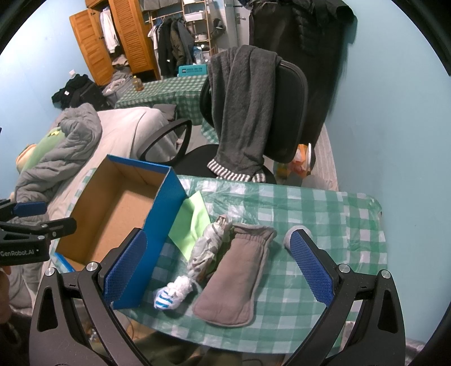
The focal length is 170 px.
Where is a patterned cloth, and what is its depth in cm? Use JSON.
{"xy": [343, 223], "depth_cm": 33.0}
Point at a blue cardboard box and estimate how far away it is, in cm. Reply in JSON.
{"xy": [126, 194], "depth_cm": 45.1}
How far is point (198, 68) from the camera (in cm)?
168.0
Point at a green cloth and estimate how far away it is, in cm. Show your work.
Pixel: (191, 220)
Endpoints: (176, 246), (203, 201)
Size in the image = sqrt((203 - 176)^2 + (246 - 201)^2) = 52 px
True size: about 12.0 cm
Depth = focal length * true size / size in the image = 170 * 12.0 / 52 = 39.2 cm
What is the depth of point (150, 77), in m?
2.002
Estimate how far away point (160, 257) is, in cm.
34.9
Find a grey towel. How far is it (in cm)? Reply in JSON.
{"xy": [241, 74], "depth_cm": 51.1}
